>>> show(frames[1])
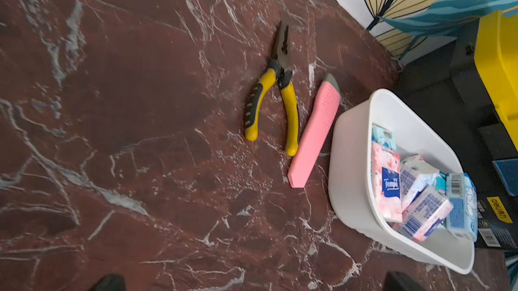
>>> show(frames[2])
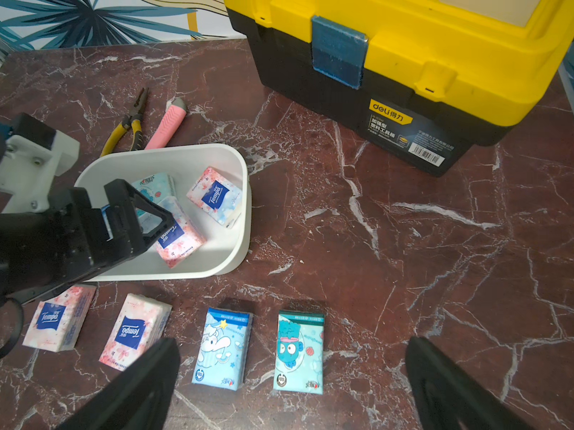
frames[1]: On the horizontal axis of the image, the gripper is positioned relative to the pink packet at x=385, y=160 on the left.
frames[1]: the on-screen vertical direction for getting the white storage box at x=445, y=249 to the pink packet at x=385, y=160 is up
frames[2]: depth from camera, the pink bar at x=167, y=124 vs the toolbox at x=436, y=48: farther
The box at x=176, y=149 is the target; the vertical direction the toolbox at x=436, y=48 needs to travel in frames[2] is down.
